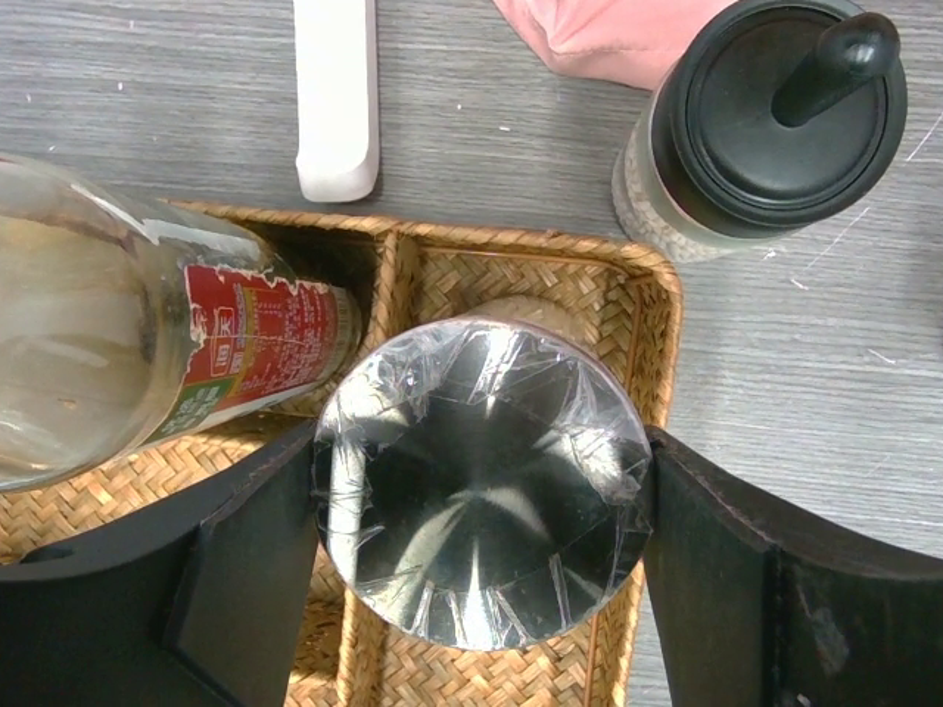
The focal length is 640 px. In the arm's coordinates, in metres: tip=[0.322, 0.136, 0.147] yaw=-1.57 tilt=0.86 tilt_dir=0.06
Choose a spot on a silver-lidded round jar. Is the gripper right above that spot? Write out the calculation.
Silver-lidded round jar: pixel (484, 503)
Where the gripper would land: (475, 438)
Error right in the image: about 0.004 m
Error up in the image: about -0.009 m
Image right, in the arm's axes = (cos(yaw), sin(yaw)) = (cos(-1.57), sin(-1.57)) = (0.001, -1.000)
Image up, in the arm's axes = (-sin(yaw), cos(yaw)) = (1.000, 0.001)
Move = error right * image right + error up * image up = 0.004 * (0.001, -1.000) + (-0.009) * (1.000, 0.001) = (-0.009, -0.004) m
Goal = tip + move = (0.322, 0.136) + (-0.009, -0.004) = (0.313, 0.132) m
Length of the move = sqrt((-0.009)^2 + (-0.004)^2) = 0.010 m
Lined up (within 0.02 m)? 0.010 < 0.02, so yes
